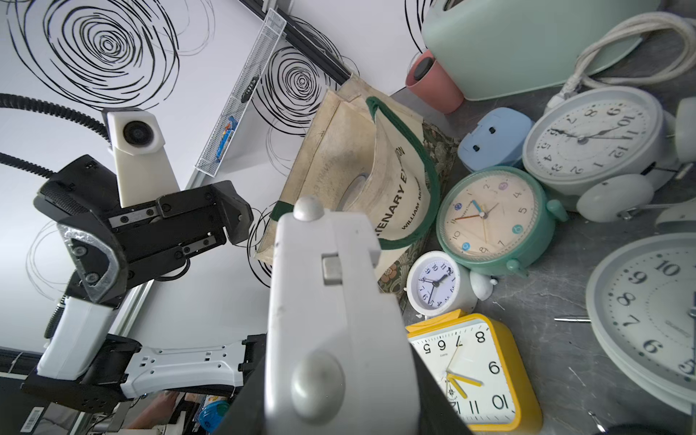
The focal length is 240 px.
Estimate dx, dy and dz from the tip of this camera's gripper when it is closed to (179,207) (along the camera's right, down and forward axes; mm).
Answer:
(-162, -60, 149)

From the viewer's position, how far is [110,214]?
21.8 centimetres

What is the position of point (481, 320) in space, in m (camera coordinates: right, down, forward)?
(0.158, 0.109, 0.273)

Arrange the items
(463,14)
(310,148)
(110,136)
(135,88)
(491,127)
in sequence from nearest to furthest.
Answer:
(110,136)
(463,14)
(491,127)
(310,148)
(135,88)

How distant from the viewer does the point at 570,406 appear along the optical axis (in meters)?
0.216

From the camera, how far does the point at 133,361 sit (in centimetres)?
42.3

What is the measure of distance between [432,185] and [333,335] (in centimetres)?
30.7

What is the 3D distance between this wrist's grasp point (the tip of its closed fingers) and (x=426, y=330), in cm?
25.8

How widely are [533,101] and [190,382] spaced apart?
0.711 metres

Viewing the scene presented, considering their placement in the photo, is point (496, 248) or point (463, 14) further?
point (463, 14)

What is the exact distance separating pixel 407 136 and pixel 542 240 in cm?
18.4

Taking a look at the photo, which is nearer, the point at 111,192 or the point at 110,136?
the point at 110,136

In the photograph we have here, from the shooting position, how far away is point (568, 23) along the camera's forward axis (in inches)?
10.34

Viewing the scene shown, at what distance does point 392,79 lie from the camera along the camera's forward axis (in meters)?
0.785

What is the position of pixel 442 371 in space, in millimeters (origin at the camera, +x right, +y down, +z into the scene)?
(32, 45, 76)

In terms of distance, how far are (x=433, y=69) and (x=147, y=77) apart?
0.699 metres

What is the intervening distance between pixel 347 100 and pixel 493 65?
0.723ft

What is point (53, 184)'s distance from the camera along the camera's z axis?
23.8 centimetres

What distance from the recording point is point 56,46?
1.811 ft

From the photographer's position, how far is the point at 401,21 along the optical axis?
23.80 inches

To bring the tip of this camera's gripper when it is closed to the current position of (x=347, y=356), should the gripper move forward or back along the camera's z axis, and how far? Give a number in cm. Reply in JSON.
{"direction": "back", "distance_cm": 3.4}

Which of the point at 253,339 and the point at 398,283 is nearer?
the point at 398,283

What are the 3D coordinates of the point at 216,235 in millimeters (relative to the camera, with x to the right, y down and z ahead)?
(-142, 20, 277)

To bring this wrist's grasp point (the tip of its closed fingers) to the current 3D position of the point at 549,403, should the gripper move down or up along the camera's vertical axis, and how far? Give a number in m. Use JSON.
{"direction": "down", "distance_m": 0.113}

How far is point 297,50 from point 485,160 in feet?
2.325

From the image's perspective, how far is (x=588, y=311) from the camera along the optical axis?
0.638 feet

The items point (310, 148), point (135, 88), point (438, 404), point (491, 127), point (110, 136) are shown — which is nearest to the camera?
point (438, 404)
